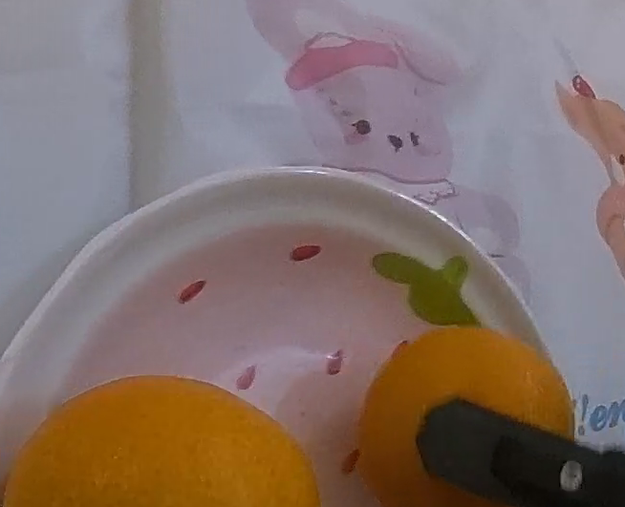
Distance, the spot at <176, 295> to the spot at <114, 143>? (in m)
Close to 0.048 m.
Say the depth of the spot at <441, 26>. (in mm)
Approximately 264 mm.
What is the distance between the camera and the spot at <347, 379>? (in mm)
The spot at <347, 379> sits about 182 mm away.
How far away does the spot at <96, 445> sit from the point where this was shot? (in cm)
Looks like 8.4 cm.
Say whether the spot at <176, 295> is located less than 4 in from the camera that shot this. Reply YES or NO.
NO
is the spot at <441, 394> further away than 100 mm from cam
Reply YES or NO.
YES
